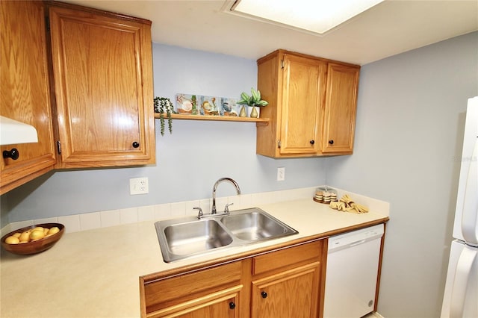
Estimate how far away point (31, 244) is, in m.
1.133
